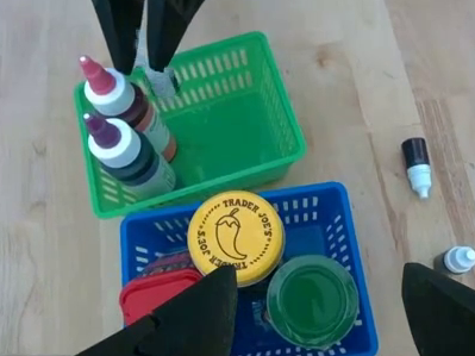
**Farther from the gripper's fingertips: the blue basket at 311,206 or the yellow-lidded jar at 235,228?**
The blue basket.

**Keeping the white cap at 460,260 where it is, which way must the yellow-lidded jar at 235,228 be moved to reach it, right or left?**
Right.

**does moving the blue basket at 311,206 to the green-lidded jar at 311,289 mean bringing it closer to the camera or farther from the camera?**
Closer.

**Which way does the green-lidded jar at 311,289 have to go in the picture to reach the yellow-lidded jar at 235,228? Up or down?**
Up.

